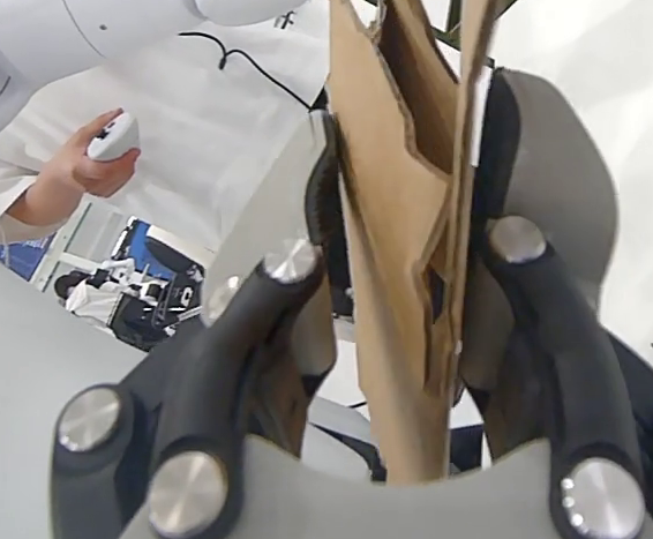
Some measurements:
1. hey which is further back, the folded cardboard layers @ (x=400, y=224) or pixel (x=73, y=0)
pixel (x=73, y=0)
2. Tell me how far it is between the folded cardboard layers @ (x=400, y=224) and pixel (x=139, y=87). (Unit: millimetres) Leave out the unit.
757
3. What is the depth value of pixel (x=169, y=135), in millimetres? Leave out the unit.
773
